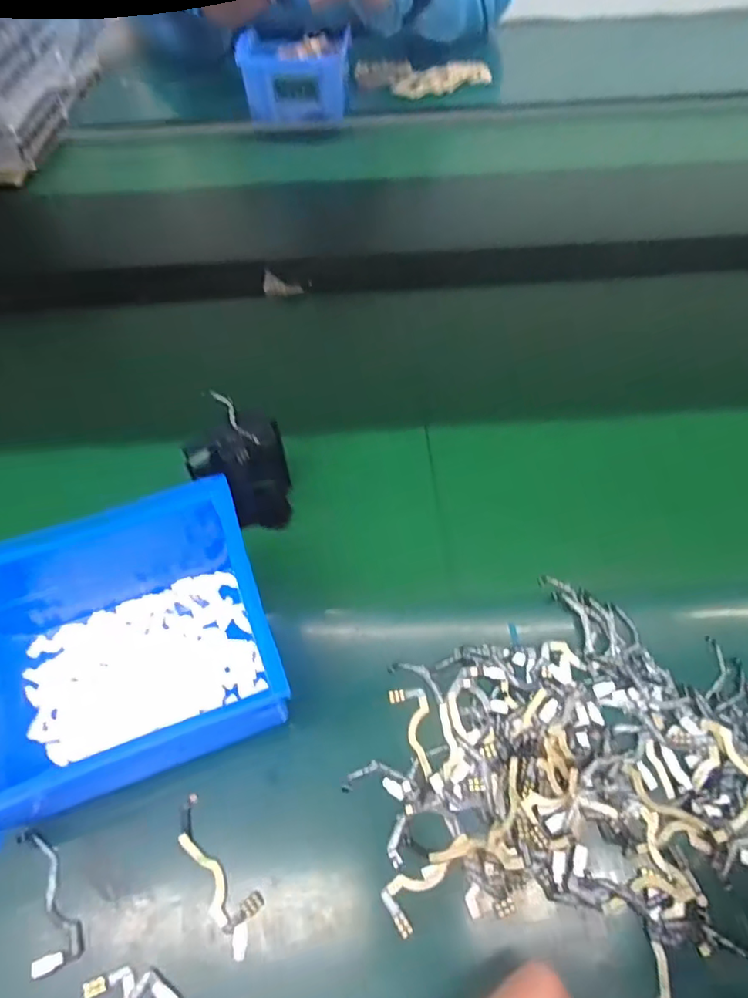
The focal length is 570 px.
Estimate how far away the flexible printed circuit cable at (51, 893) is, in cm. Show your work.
Endpoints: (33, 828), (47, 977)
True size ≈ 6.2 cm
Size in the image = √((47 - 33)² + (977 - 828)²) = 150 px
Depth = focal length × true size / size in the image = 570 × 6.2 / 150 = 23.6 cm
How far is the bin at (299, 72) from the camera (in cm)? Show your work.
Endpoints: (235, 64), (349, 64)
True size ≈ 13.7 cm
Size in the image = 349 - 235 = 114 px
Depth = focal length × true size / size in the image = 570 × 13.7 / 114 = 68.5 cm
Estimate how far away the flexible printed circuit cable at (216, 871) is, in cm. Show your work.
Endpoints: (191, 794), (241, 961)
True size ≈ 7.3 cm
Size in the image = √((241 - 191)² + (961 - 794)²) = 174 px
Depth = focal length × true size / size in the image = 570 × 7.3 / 174 = 23.9 cm
